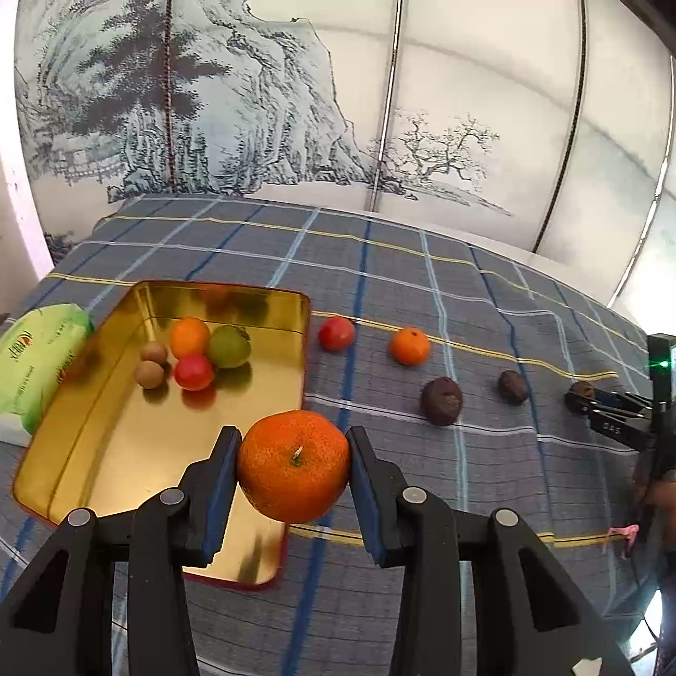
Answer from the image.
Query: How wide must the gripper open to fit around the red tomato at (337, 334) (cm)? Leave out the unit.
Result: 3.4
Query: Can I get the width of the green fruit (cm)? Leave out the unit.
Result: 3.6
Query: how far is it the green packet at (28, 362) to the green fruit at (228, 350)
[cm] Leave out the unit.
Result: 17.8
